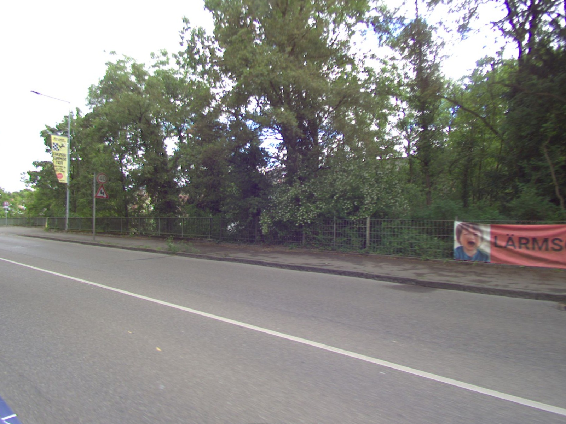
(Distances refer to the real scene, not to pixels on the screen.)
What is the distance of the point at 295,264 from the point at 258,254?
263 centimetres

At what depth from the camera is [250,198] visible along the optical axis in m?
14.9

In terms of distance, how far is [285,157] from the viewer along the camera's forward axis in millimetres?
14528

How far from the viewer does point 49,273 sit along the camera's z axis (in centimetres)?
884

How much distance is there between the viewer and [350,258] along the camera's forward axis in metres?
10.7

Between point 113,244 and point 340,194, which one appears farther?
point 113,244

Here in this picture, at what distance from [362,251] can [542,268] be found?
441 cm

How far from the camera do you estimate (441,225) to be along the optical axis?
1081 cm

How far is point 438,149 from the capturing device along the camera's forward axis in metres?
12.7

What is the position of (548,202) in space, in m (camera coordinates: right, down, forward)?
(6.64, -0.22, 9.31)

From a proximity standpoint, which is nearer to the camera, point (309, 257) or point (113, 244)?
point (309, 257)

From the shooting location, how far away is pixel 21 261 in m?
11.5

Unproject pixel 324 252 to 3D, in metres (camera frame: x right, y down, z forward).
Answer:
(1.38, 1.35, 12.09)

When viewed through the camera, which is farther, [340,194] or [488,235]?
[340,194]

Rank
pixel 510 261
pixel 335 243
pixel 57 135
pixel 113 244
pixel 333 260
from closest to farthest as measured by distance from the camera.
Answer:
pixel 510 261
pixel 333 260
pixel 335 243
pixel 113 244
pixel 57 135

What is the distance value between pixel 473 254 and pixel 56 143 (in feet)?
96.2

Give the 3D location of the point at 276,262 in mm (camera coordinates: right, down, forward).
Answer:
(-189, 1434, 10373)

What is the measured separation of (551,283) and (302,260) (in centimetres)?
562

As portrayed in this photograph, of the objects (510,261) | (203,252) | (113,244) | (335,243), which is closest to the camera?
(510,261)

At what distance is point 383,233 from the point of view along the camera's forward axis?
11.7 m

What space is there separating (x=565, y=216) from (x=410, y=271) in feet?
14.0

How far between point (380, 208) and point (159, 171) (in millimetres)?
14027

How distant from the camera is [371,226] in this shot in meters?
11.2
